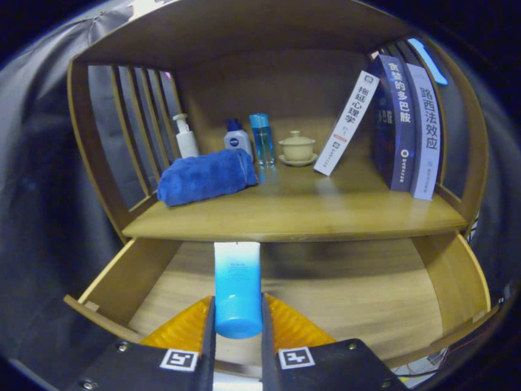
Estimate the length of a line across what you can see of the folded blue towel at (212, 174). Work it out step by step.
Real size ≈ 16.3 cm
Endpoints: (157, 187), (252, 165)
Size in the image = √((252 - 157)² + (187 - 165)²) = 98 px
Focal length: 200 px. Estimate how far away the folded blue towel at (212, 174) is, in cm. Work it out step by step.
Depth = focal length · real size / size in the image = 200 · 16.3 / 98 = 33.3 cm
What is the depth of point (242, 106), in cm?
43.6
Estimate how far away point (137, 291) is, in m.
0.29
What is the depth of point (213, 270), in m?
0.34
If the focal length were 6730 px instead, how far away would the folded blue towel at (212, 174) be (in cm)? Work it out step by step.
Depth = focal length · real size / size in the image = 6730 · 16.3 / 98 = 1119.4 cm
